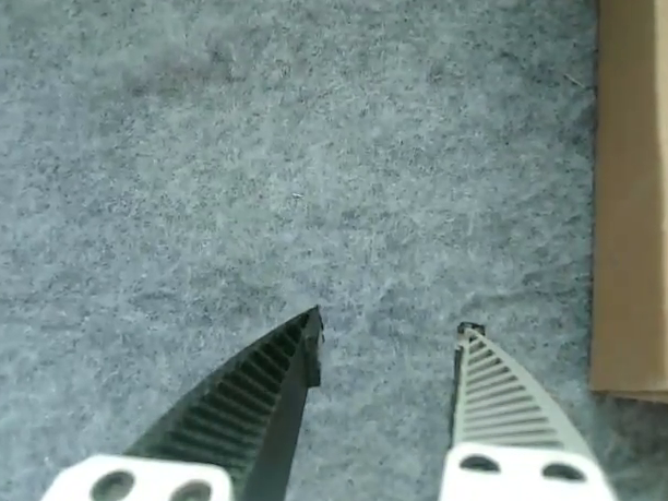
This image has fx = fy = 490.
The camera is separated from the surface at (191, 170) by 0.17m.
The z-distance from the camera to the surface at (183, 80) is 0.18m.
The surface at (520, 142) sits 0.16m from the camera.
The distance from the camera to the surface at (7, 409) comes out to 0.15m.
The distance of the surface at (191, 170) from the surface at (7, 409) is about 0.10m.
